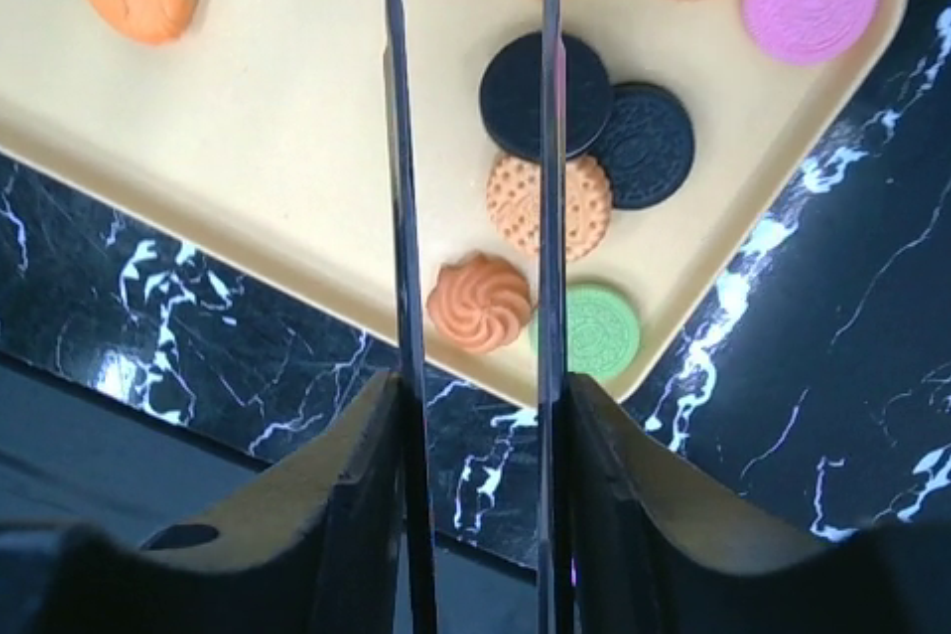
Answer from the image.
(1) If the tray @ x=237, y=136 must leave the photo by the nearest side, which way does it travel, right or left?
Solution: left
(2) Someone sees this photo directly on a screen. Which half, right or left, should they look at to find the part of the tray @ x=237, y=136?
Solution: left
